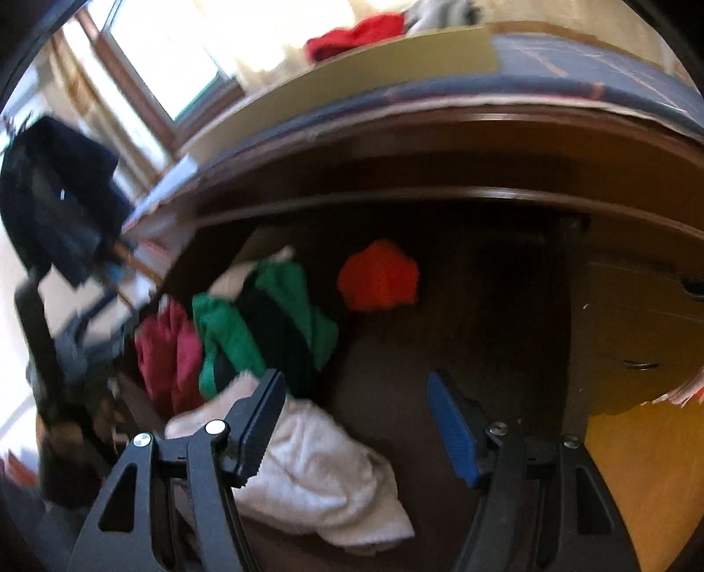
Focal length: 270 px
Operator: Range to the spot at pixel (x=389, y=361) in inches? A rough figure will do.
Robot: 8
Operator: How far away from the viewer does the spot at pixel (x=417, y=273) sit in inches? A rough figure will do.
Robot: 8
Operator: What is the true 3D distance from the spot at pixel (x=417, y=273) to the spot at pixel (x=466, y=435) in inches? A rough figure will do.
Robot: 6
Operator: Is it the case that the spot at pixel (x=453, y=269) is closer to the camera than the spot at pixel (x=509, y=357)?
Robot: No
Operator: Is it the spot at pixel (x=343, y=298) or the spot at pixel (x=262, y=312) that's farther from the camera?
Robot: spot at pixel (x=343, y=298)
